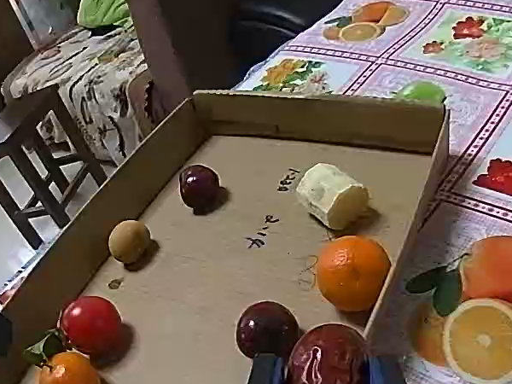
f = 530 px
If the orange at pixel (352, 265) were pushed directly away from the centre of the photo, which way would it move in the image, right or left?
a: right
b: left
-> a: right
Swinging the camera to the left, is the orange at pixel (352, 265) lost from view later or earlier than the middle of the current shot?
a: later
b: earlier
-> b: earlier
